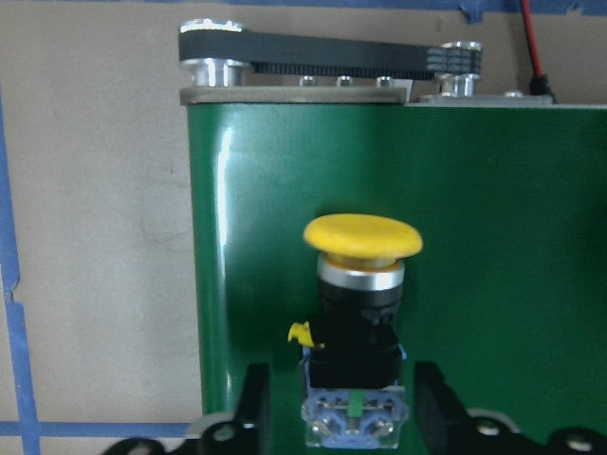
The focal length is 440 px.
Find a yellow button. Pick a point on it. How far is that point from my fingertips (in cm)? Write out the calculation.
Where the fingertips would meet: pixel (340, 386), depth ≈ 16.0 cm
Yellow button: pixel (355, 236), depth ≈ 14.9 cm
Forward = object depth - fingertip depth = 14.9 - 16.0 = -1.1 cm
Right of the fingertips ≈ 0.4 cm
Down from the fingertips ≈ -5.5 cm
Straight-line distance = √(forward² + right² + down²) = √((-1.1)² + 0.4² + (-5.5)²) = 5.6 cm
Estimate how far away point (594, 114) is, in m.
0.160
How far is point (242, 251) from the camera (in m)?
0.167
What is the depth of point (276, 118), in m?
0.156
